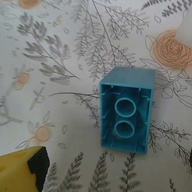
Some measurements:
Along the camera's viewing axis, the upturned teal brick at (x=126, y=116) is 105 millimeters out.
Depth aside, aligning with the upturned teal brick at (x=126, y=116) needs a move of 5 millimeters to the right and 12 millimeters up.
